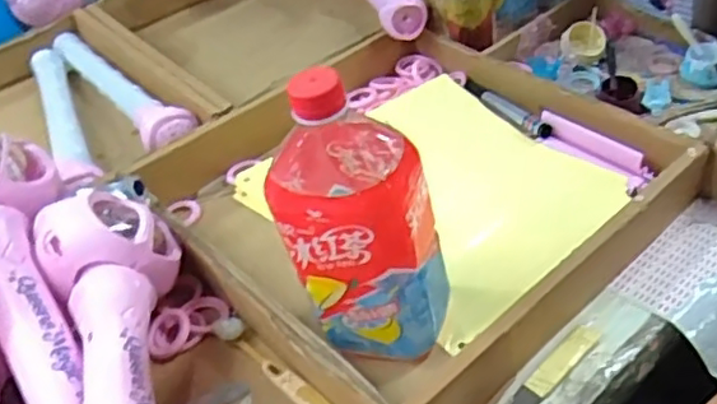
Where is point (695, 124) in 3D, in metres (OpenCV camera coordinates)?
(0.324, -0.075, 0.662)

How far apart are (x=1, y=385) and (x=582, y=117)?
0.49 meters

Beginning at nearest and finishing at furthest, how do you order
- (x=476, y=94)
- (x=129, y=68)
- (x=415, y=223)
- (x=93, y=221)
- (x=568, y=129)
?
1. (x=415, y=223)
2. (x=93, y=221)
3. (x=568, y=129)
4. (x=476, y=94)
5. (x=129, y=68)

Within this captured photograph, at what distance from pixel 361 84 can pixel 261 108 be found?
137 mm

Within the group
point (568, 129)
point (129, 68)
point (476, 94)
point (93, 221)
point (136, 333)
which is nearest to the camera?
point (136, 333)

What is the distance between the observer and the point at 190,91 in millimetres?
764

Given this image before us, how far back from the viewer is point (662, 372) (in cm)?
50.9

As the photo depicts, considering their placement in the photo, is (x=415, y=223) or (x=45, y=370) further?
(x=45, y=370)

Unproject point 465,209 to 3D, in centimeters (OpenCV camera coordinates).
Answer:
(9.3, 0.7, 62.7)

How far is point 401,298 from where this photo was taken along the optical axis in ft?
1.56

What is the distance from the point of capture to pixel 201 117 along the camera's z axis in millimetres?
742

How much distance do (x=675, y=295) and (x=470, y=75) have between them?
0.34 meters

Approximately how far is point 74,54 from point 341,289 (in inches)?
22.89

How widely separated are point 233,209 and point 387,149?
0.25 m

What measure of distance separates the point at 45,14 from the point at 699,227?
809 mm

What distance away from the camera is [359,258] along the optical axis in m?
0.45

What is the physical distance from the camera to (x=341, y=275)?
468 mm

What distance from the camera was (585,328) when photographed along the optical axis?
0.52 meters

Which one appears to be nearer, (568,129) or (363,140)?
(363,140)

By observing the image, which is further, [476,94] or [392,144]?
[476,94]

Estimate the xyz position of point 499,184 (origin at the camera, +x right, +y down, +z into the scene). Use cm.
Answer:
(12.6, -1.6, 63.8)

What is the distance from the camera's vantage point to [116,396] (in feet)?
1.49

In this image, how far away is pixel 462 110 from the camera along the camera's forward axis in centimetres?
71.5
